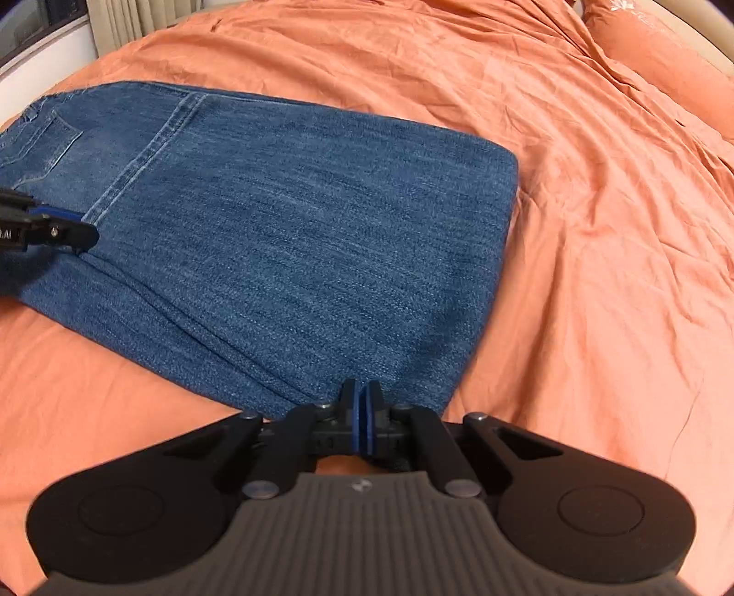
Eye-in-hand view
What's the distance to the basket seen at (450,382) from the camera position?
Basket not found.
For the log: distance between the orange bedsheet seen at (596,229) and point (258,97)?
11.3 in.
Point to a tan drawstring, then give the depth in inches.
Not in frame.
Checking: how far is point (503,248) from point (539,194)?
2.6 in.
